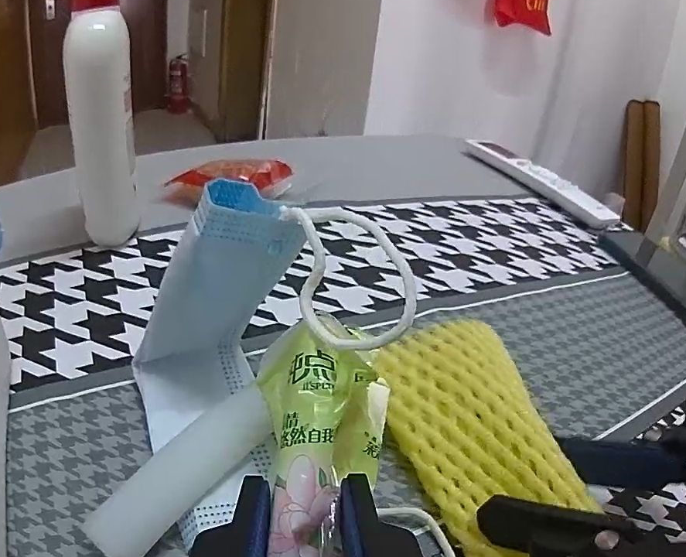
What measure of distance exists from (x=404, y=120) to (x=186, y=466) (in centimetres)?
140.9

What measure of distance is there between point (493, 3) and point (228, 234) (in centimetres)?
153.1

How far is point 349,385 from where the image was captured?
125 mm

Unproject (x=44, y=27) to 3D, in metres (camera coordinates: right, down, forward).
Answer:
(-2.067, -1.967, 2.632)

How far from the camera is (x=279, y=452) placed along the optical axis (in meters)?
0.110

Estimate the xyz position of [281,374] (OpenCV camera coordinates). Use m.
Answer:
(-0.017, 0.026, 0.128)

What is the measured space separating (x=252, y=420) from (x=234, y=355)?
0.161 feet

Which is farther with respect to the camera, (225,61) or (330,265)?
(225,61)

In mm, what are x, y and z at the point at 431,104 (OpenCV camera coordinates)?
(279, -551, 1414)

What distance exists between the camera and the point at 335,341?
0.412 feet

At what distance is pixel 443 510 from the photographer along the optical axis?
5.85 inches

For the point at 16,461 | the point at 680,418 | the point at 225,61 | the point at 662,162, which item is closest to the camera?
the point at 16,461

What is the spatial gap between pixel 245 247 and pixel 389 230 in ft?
0.634

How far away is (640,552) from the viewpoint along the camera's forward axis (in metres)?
0.091

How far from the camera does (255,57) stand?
8.226ft

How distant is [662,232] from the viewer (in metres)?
1.204

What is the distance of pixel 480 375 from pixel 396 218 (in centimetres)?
18.3

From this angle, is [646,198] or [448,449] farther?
[646,198]

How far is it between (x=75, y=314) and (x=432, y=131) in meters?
1.414

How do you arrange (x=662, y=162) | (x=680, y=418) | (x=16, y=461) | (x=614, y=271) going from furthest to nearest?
(x=662, y=162) > (x=614, y=271) > (x=680, y=418) > (x=16, y=461)

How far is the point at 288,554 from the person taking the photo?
0.309 feet

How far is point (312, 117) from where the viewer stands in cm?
165.2

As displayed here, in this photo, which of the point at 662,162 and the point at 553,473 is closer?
the point at 553,473
